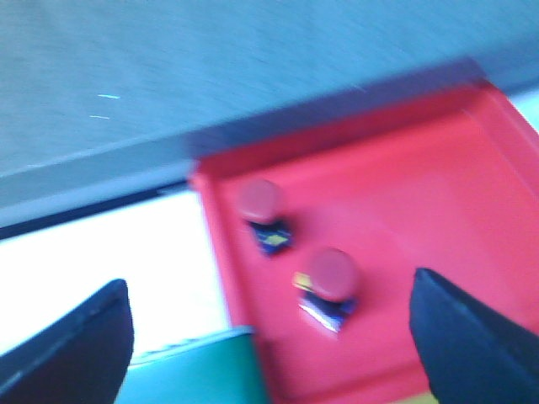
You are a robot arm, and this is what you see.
hey, could you tell me where the red button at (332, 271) is compared to the gripper's fingertips? i'd like x, y, z in centimeters, with the camera's axes being x right, y down, z forward.
=> (4.3, 2.4, 17.4)
